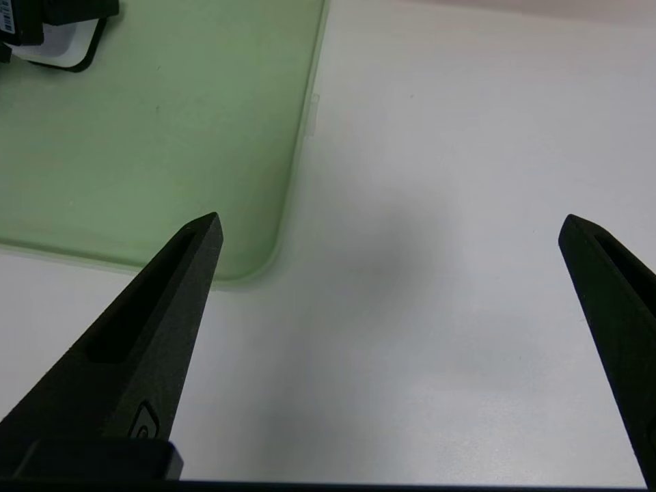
Question: When you look at this photo, can you tell me which of the two, pixel (329, 452) or pixel (211, 96), is positioned farther away from the camera that took it?
Answer: pixel (211, 96)

Question: If I'm looking through this camera, how far away is pixel (495, 108) (cm)? Don't use digits.
Answer: twenty-nine centimetres

Question: Could you estimate how far pixel (261, 415) is from the camera (cm)? Don't use digits.
Answer: twenty-seven centimetres

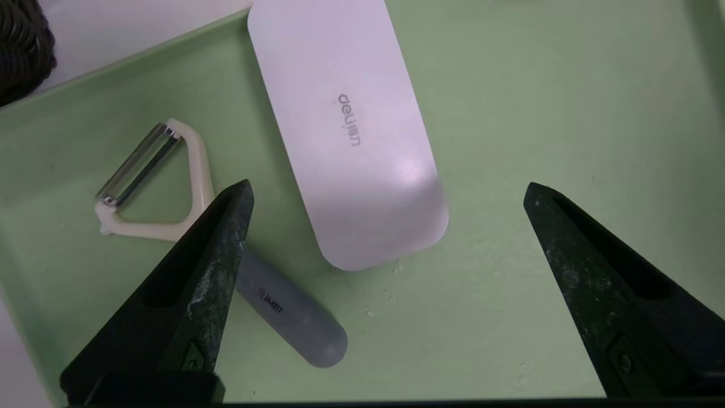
Question: When you look at this photo, can you tell me which of the two, pixel (383, 153) or pixel (201, 172), is positioned farther away from the camera that took it?
Answer: pixel (201, 172)

Question: If I'm looking through this camera, how far away is pixel (368, 225) (cm)? Don't use digits.
Answer: sixteen centimetres

Question: Could you estimate how far pixel (539, 319) is from the camera (cm)? Don't use digits.
Answer: twenty centimetres

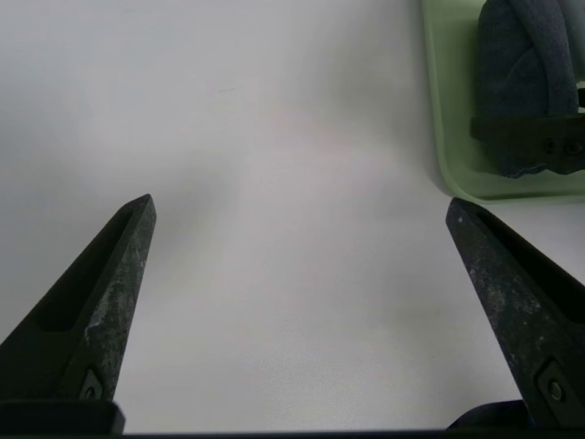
Question: If I'm looking through this camera, how far away is pixel (281, 71) (cm)? Don't use digits.
Answer: twenty-nine centimetres

Question: Could you estimate how far pixel (378, 403) is from the camera (cm)? Don't use digits.
Answer: twenty-seven centimetres

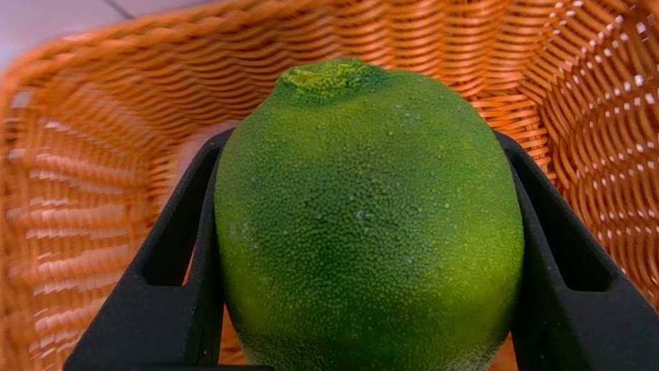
Question: If I'm looking through this camera, how far away is pixel (575, 172) (cm)? Don't use digits.
Answer: twenty-three centimetres

Question: Could you estimate how far pixel (164, 113) is from the camera (cm)? Don't use digits.
Answer: twenty-five centimetres

